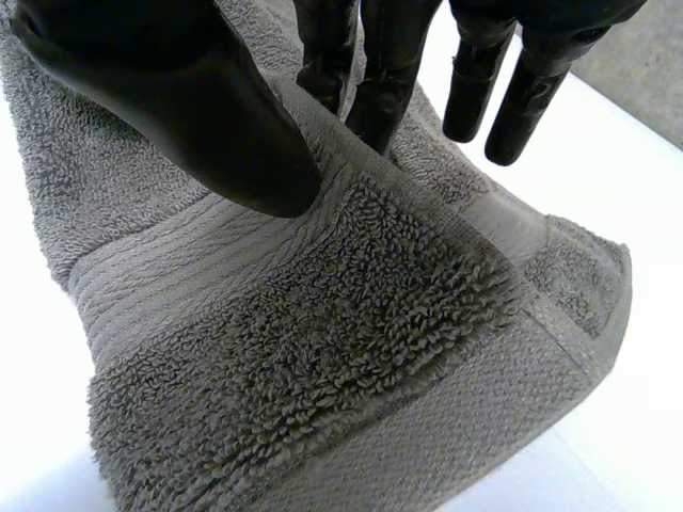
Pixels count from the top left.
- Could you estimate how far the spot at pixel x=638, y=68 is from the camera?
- 21.8 inches
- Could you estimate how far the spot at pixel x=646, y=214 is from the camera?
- 15.9 inches
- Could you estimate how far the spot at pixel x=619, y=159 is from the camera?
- 18.0 inches
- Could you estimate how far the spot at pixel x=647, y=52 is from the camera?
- 21.4 inches
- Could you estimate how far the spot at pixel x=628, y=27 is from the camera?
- 21.7 inches
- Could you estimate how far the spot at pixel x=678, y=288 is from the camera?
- 13.8 inches
